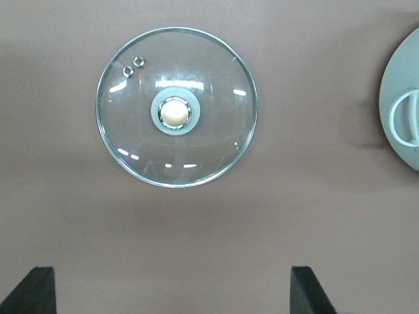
The lid at (x=177, y=108) lies roughly 40.5 cm from the fingertips.
